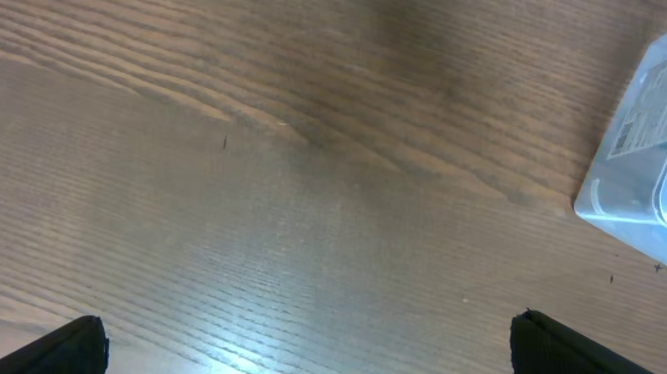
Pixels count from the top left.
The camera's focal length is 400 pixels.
Any idea how far the surface at column 311, row 174 is from the surface at column 227, row 249? (Unit: centimetres) A rough figure will do. Tell me briefly. -> approx 9cm
Any idea how far the surface at column 43, row 295 is from the surface at column 299, row 29? (Unit: centimetres) A rough figure will do. Tell me briefly. -> approx 28cm
Any idea how far the surface at column 561, row 212 is from the surface at column 637, row 177? (Unit: centimetres) A rough figure will do. Tell me briefly. -> approx 7cm
Could you estimate how far the surface at column 306, row 127 is from the camera? (Unit: centimetres) A rough figure will do. Tell me briefly. -> About 31cm from the camera.
